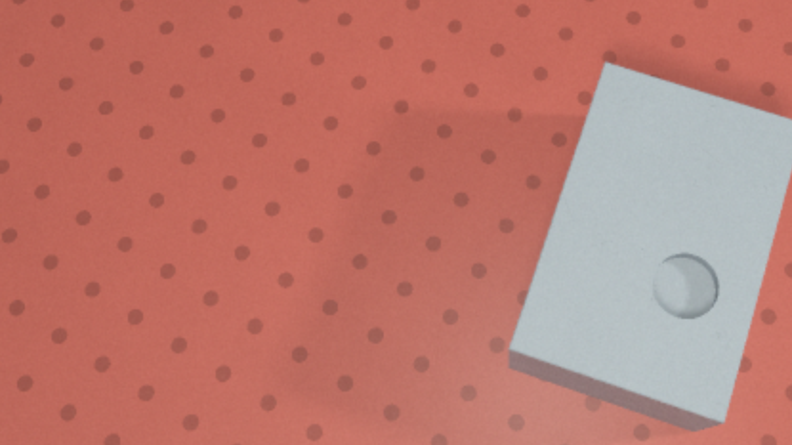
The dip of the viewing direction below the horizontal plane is 75 deg.
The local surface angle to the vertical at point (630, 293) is 90 deg.
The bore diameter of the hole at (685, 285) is 3 cm.
